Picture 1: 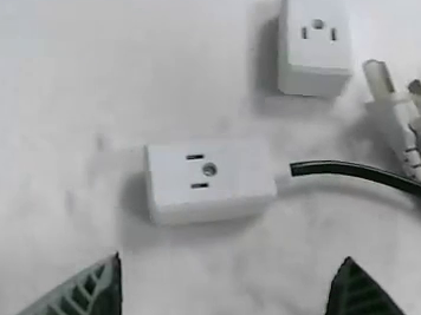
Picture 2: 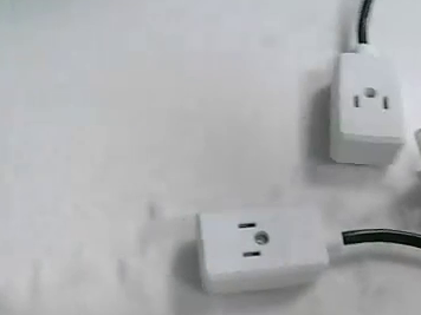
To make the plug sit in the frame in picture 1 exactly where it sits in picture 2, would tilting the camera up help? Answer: yes
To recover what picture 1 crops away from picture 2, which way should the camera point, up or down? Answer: up
